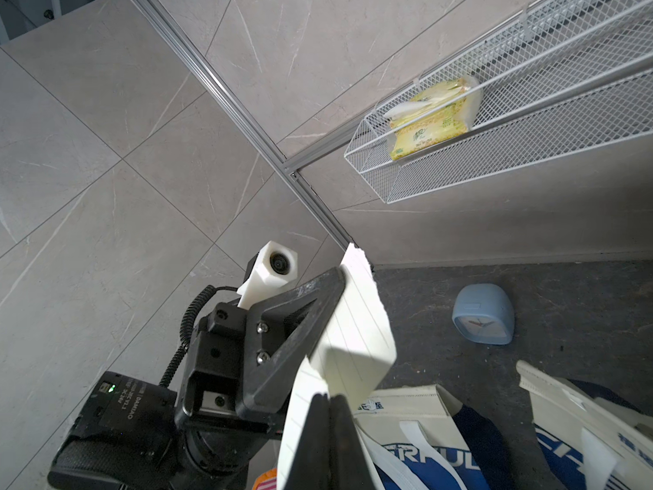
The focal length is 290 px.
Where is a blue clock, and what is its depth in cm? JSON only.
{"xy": [483, 311], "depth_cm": 51.0}
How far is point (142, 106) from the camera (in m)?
0.653
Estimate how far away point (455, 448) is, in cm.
31.7
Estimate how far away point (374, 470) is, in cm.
6.6
